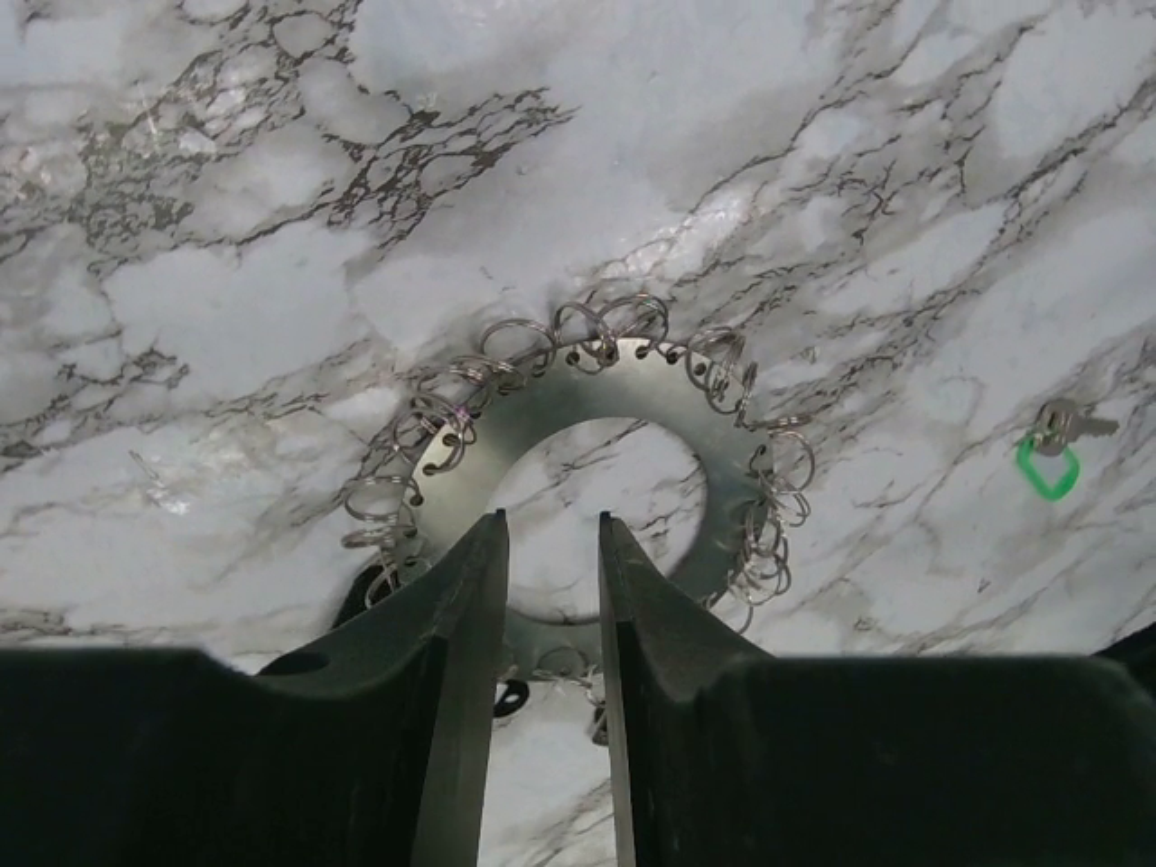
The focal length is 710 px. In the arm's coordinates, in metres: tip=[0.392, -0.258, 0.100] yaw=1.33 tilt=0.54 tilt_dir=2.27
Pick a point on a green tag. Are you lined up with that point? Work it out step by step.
Green tag: at (1053, 492)
Where the gripper would land: (476, 399)
Gap right in the image ≈ 0.264 m
Gap up in the image ≈ -0.082 m
Image right, in the arm's axes = (cos(yaw), sin(yaw)) = (cos(1.33), sin(1.33)) = (0.238, 0.971)
Image up, in the arm's axes = (-sin(yaw), cos(yaw)) = (-0.971, 0.238)
Move = gap right × image right + gap up × image up = 0.264 × (0.238, 0.971) + (-0.082) × (-0.971, 0.238) = (0.142, 0.237) m
New position = tip + move = (0.392, -0.258) + (0.142, 0.237) = (0.534, -0.021) m
Distance to move = √(0.142² + 0.237²) = 0.276 m
Lined up (within 0.02 m)? 0.276 ≥ 0.02, so no
